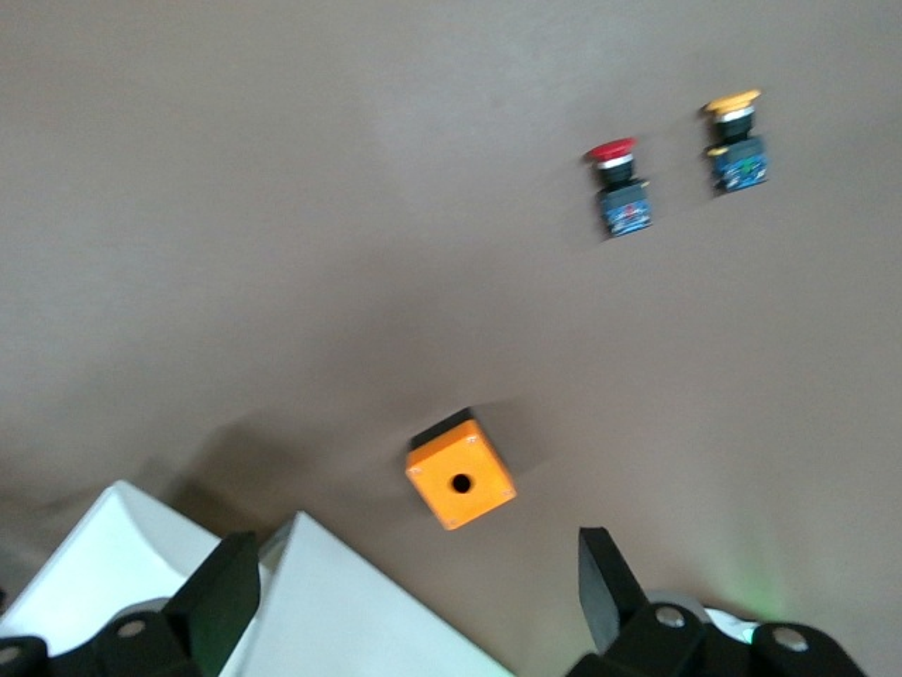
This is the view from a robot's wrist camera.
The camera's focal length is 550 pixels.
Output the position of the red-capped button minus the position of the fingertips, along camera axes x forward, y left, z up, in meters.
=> (0.288, -0.150, 0.220)
